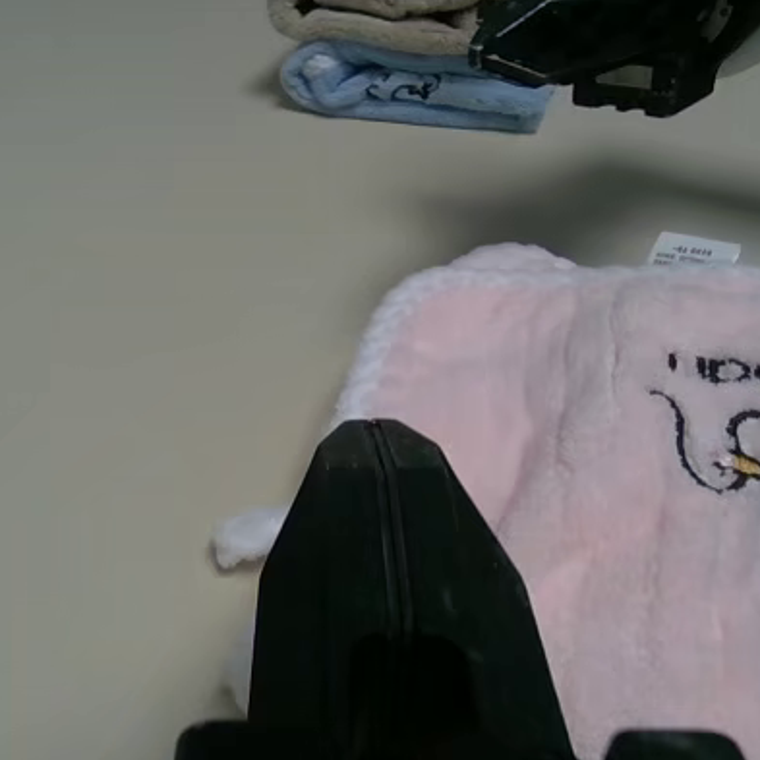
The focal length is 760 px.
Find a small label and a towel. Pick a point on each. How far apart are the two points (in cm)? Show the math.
Small label: pixel (673, 246), depth ≈ 33.6 cm
Towel: pixel (610, 409), depth ≈ 19.9 cm
Difference in the image plane ≈ 10.7 cm
Depth difference = 33.6 - 19.9 = 13.7 cm
Distance = √(difference in the image plane² + depth difference²) = √(10.7² + 13.7²) = 17.4 cm
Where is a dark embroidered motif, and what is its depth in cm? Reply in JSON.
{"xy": [737, 467], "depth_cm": 17.7}
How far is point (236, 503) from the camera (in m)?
0.224
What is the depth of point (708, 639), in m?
0.154
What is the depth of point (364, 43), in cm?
42.9
